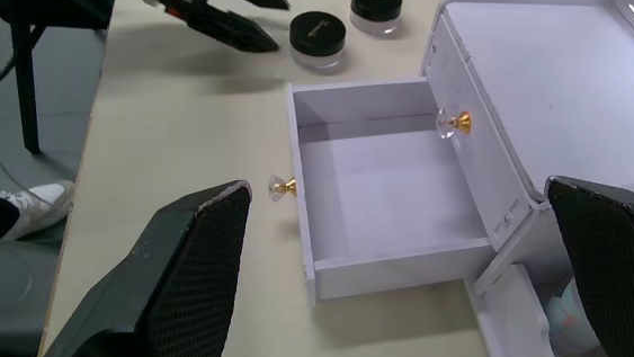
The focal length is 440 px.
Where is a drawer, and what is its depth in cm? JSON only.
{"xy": [389, 215], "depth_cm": 32.0}
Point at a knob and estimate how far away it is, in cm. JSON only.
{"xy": [446, 123], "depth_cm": 26.4}
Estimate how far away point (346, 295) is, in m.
0.279
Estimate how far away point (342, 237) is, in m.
0.307
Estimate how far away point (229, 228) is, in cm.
8.7
